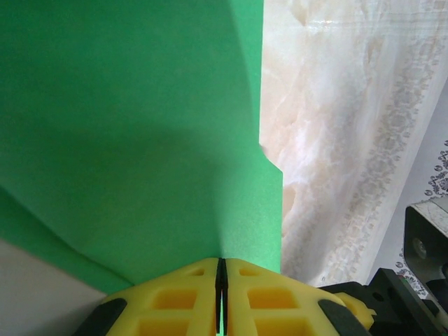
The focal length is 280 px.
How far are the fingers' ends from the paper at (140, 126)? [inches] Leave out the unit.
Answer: 2.3
